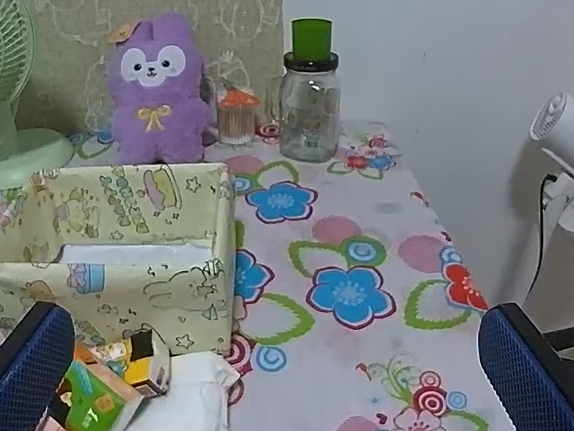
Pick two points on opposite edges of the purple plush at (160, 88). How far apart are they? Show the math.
Real size ≈ 12.8 cm
Edges: (110, 93), (200, 85)
Size in the image = √((200 - 110)² + (93 - 85)²) = 90 px
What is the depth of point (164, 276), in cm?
31.9
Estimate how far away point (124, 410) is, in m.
0.27
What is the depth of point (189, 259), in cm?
46.3
